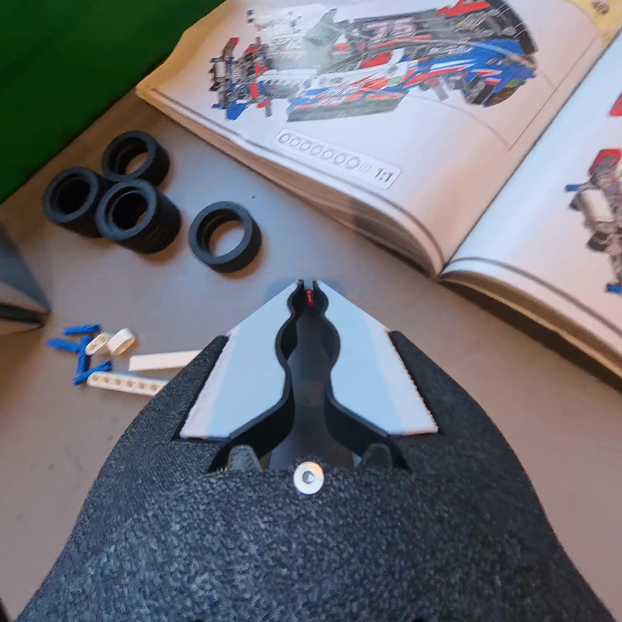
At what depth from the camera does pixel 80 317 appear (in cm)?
17.5

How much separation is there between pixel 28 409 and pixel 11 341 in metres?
0.05

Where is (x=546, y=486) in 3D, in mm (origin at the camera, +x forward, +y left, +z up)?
(117, -105, -78)

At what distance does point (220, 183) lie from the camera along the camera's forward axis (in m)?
0.18

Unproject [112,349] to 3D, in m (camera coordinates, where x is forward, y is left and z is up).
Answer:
(0.158, 0.120, -0.023)

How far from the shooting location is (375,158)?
5.00 inches

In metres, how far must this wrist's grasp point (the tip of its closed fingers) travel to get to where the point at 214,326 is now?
0.06

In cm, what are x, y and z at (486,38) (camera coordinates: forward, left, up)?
(13.0, -8.7, 13.6)

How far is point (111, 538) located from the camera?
4.6cm

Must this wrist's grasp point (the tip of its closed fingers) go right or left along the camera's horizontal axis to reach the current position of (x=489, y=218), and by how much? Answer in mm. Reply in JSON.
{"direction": "right", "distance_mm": 84}

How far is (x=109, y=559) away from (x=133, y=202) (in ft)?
0.64

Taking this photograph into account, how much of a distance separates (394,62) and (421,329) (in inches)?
5.85

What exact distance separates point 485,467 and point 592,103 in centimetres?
16.7

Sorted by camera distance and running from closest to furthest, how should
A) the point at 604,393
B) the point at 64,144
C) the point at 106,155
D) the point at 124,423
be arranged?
the point at 604,393, the point at 124,423, the point at 106,155, the point at 64,144

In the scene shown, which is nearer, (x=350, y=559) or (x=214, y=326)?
(x=350, y=559)

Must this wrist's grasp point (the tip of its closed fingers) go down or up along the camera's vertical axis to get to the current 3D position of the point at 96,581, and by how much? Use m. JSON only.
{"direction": "down", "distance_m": 0.055}

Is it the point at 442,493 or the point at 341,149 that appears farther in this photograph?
the point at 341,149

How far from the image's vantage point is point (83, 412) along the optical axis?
16.1 centimetres

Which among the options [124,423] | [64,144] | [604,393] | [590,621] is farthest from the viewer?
[64,144]

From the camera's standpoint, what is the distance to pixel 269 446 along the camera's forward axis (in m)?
0.07

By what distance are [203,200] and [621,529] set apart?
27.3cm

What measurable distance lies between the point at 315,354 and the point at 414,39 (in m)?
0.18

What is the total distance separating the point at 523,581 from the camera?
4.0cm

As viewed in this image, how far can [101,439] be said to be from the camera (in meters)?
0.15

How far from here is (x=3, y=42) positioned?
15.2 cm

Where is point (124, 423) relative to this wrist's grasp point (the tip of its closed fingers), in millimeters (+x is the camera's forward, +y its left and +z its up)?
(2, 110, -81)
